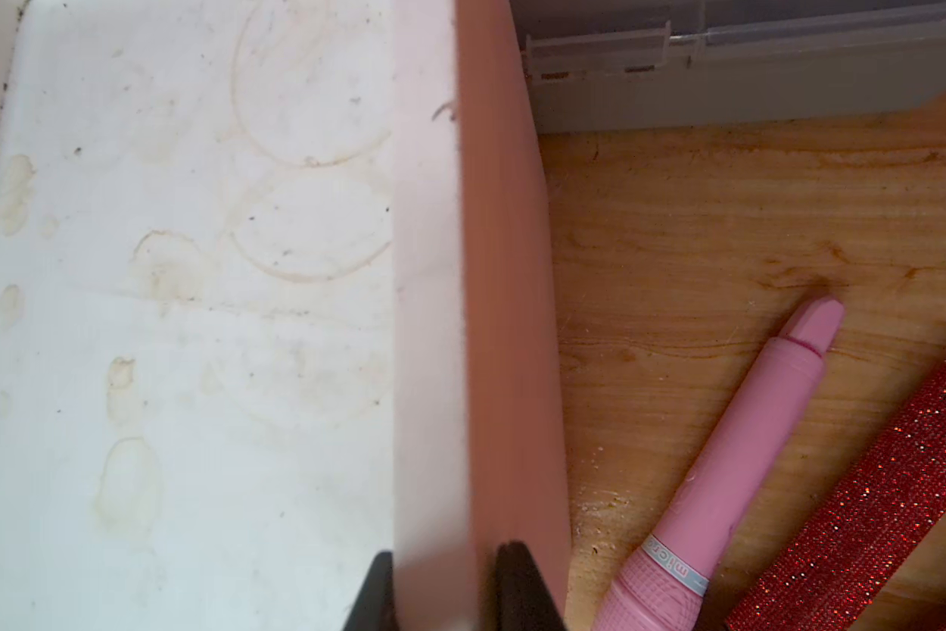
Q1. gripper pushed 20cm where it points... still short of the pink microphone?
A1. No

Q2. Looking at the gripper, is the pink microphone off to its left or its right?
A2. Easy: right.

